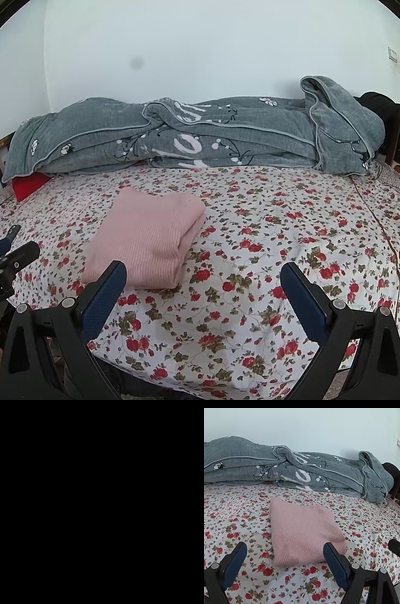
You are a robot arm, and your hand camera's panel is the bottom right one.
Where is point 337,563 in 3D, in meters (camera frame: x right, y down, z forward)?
(0.033, 0.048, 0.084)

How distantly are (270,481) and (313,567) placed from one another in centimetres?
60.4

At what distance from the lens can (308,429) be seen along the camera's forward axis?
769 mm

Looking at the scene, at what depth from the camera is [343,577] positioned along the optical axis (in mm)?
68

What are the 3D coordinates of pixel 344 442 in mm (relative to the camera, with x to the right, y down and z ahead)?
(407, -584, 847)

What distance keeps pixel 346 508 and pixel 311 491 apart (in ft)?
0.762

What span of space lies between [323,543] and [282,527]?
11.6 centimetres

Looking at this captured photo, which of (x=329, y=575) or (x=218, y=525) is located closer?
(x=329, y=575)

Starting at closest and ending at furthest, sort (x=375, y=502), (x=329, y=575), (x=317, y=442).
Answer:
(x=329, y=575) → (x=375, y=502) → (x=317, y=442)

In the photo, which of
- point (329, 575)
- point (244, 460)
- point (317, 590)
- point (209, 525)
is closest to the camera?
point (317, 590)

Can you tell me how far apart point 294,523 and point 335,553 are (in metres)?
0.220

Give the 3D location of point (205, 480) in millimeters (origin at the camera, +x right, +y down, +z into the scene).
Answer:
(-619, -183, 509)

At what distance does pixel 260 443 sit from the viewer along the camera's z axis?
30.66 inches

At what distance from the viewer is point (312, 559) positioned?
23.5 centimetres

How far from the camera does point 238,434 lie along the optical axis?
693 mm

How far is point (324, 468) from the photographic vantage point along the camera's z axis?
0.651 metres

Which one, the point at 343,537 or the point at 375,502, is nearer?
the point at 343,537

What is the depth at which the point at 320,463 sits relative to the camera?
2.277ft

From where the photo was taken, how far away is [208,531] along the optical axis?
26.3cm

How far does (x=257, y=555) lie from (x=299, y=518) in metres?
0.161

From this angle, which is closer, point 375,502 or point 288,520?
point 288,520

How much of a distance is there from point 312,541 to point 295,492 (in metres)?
0.397

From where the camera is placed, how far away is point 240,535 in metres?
0.287
